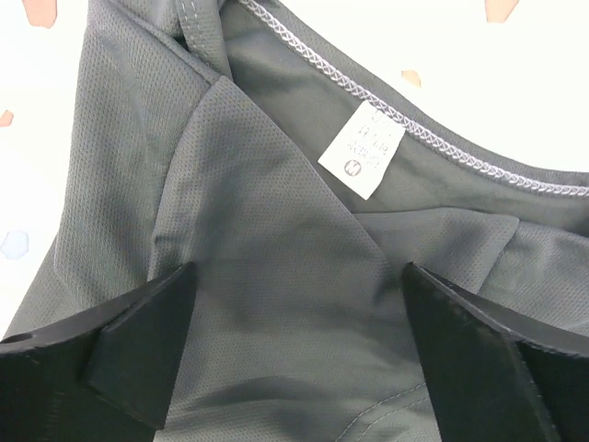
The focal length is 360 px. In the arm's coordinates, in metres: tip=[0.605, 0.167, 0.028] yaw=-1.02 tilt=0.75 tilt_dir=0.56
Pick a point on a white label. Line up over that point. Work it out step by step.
White label: at (359, 157)
Spot straight below the gripper: (298, 269)
Offset right in the image ≈ 0.025 m
Offset up in the image ≈ 0.046 m
Image right, in the arm's axes = (cos(yaw), sin(yaw)) = (cos(-1.02), sin(-1.02)) = (0.523, -0.852)
Image up, in the arm's axes = (-sin(yaw), cos(yaw)) = (0.852, 0.523)
Move = offset right × image right + offset up × image up = 0.025 × (0.523, -0.852) + 0.046 × (0.852, 0.523) = (0.052, 0.003) m
New position = tip + move = (0.605, 0.167) + (0.052, 0.003) = (0.657, 0.170) m
Distance to move = √(0.052² + 0.003²) = 0.052 m
Lined up before the move (within 0.02 m)? 0.052 ≥ 0.02, so no
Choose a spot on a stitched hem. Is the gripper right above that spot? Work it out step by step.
Stitched hem: at (436, 143)
Spot straight below the gripper: (298, 269)
Offset right in the image ≈ 0.055 m
Offset up in the image ≈ 0.052 m
Image right, in the arm's axes = (cos(yaw), sin(yaw)) = (cos(-1.02), sin(-1.02)) = (0.523, -0.852)
Image up, in the arm's axes = (-sin(yaw), cos(yaw)) = (0.852, 0.523)
Move = offset right × image right + offset up × image up = 0.055 × (0.523, -0.852) + 0.052 × (0.852, 0.523) = (0.073, -0.020) m
New position = tip + move = (0.605, 0.167) + (0.073, -0.020) = (0.678, 0.147) m
Distance to move = √(0.073² + (-0.020)²) = 0.076 m
Lined up (within 0.02 m)? 0.076 ≥ 0.02, so no
